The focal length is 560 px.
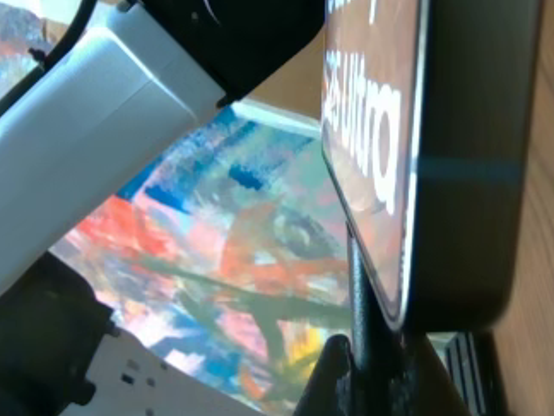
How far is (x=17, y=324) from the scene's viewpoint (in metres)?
0.313

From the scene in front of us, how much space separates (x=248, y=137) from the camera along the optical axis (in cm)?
91.0

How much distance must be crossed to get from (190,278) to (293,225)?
268 mm

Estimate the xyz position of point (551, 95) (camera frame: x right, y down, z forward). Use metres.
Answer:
(0.285, -0.117, 0.537)

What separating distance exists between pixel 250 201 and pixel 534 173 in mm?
560

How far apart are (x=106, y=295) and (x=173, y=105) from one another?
3.540ft

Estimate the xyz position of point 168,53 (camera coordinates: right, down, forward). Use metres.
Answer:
(-0.041, -0.059, 0.216)

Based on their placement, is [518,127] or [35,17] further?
[35,17]

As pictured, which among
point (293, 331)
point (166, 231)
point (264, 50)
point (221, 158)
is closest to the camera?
point (264, 50)

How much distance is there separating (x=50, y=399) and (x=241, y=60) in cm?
21.1

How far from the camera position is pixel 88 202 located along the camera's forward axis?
264 mm

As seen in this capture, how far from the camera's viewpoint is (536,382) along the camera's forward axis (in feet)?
1.481

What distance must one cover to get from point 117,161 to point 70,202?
3.2 cm

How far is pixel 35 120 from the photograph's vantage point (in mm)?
241

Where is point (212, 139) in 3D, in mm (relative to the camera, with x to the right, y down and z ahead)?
(-101, -113, 924)

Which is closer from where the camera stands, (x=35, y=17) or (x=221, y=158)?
(x=35, y=17)

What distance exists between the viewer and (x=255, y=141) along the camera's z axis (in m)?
0.913

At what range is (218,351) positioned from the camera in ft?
4.339

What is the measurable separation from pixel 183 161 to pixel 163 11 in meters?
0.762

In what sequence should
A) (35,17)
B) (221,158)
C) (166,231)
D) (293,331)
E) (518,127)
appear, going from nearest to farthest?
(518,127) → (35,17) → (221,158) → (166,231) → (293,331)

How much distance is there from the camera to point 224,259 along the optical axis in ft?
3.657

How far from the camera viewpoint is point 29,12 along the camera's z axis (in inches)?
32.51

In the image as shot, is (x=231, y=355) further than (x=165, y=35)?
Yes
